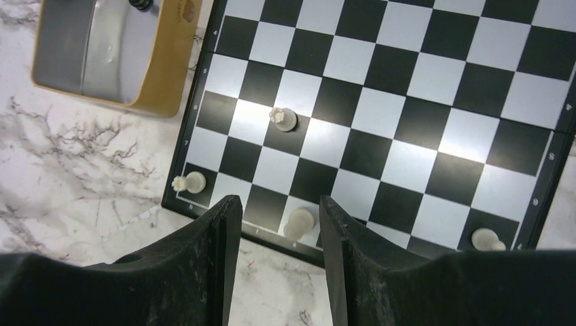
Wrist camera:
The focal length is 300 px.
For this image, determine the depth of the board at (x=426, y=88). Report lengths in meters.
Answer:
0.209
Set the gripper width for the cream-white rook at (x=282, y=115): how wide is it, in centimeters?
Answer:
2.1
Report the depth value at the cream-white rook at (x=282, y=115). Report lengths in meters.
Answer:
0.225
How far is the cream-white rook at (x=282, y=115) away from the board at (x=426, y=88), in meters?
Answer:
0.106
